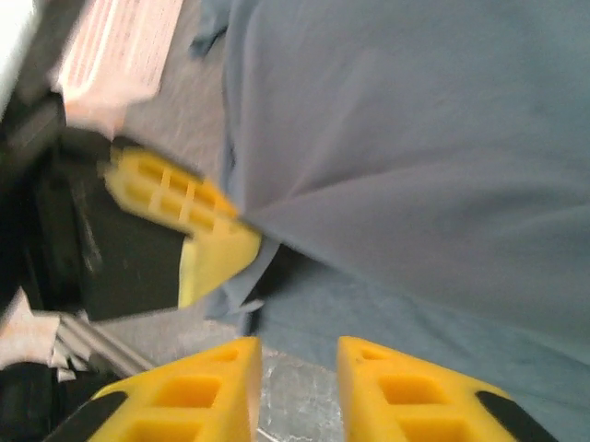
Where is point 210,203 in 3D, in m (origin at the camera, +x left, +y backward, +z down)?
(0.037, -0.151, -0.006)

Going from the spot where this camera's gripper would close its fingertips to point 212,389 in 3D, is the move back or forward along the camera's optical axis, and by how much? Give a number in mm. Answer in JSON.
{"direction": "back", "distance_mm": 24}

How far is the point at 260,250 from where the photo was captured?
16.3 cm

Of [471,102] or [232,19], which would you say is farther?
[232,19]

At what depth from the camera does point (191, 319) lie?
1.275 feet

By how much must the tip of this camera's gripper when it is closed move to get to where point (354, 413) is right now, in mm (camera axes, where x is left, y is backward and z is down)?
(-11, 19, 6)

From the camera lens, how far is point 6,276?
11.9 cm

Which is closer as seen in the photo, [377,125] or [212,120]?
[377,125]

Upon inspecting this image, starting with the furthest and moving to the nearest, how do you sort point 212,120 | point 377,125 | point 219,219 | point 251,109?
1. point 212,120
2. point 251,109
3. point 377,125
4. point 219,219

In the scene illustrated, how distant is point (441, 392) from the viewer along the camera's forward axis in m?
0.067

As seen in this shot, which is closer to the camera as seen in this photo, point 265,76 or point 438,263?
point 438,263

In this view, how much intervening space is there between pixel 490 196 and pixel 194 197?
16.0 cm

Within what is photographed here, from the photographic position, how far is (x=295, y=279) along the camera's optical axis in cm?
29.6

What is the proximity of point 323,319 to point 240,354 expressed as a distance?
7.77 inches

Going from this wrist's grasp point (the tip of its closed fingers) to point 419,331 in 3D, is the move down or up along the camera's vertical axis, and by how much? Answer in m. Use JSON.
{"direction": "down", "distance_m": 0.034}

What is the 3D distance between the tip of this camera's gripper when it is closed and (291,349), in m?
0.203

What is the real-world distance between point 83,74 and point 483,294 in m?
0.781

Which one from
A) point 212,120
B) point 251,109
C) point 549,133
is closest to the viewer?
point 549,133

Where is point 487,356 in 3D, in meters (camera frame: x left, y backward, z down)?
(-0.101, -0.192, 0.075)

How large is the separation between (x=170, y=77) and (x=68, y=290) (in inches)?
19.89

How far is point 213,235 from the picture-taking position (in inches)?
5.27

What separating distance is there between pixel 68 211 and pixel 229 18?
42.9cm

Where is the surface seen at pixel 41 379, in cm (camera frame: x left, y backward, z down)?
(29.0, -40.1, 18.2)

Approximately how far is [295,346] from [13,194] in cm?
22.2

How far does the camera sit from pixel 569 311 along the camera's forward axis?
6.68 inches

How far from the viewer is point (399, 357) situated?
0.078 meters

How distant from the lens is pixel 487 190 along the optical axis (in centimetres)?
20.4
